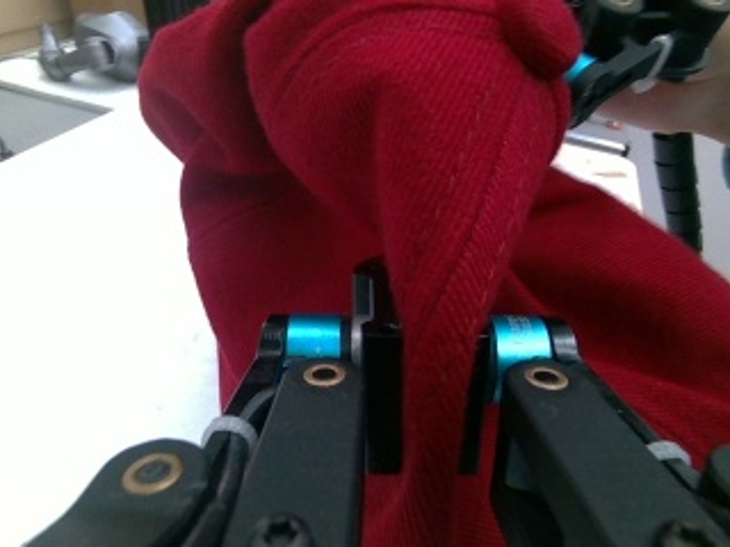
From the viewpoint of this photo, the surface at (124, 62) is 219.3 centimeters away.
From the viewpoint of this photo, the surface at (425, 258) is 8.0 centimeters away.
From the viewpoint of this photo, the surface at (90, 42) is 216.2 centimeters away.
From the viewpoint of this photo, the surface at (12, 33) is 244.2 centimeters away.
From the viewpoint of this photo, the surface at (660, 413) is 10.1 centimeters away.
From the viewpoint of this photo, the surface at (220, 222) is 15.0 centimeters away.
